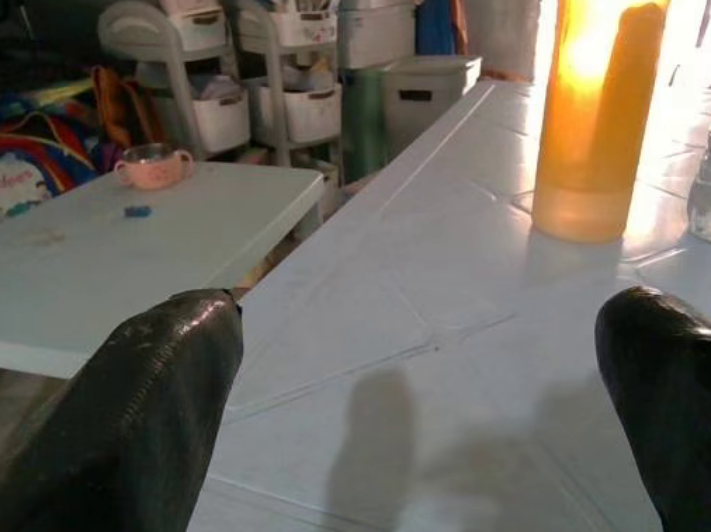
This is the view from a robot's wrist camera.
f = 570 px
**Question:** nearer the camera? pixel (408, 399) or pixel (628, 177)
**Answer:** Pixel (408, 399) is closer.

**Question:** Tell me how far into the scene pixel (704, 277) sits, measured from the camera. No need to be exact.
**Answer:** It's about 11 inches away.

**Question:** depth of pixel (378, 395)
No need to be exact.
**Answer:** It's roughly 8 inches from the lens.

